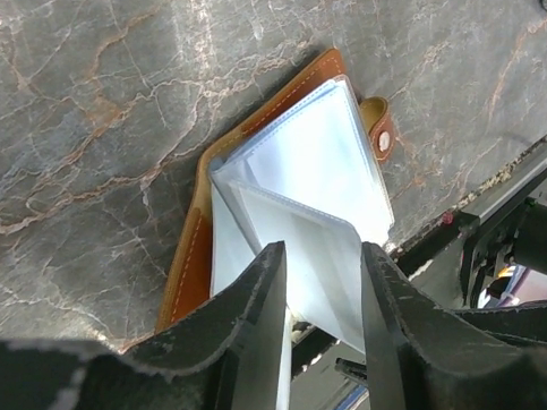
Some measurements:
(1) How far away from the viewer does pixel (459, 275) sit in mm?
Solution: 401
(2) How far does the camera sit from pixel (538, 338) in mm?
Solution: 153
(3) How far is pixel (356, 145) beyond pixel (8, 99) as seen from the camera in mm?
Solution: 81
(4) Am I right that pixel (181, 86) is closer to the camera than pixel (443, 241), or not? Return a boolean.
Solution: True
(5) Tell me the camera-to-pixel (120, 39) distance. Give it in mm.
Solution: 151
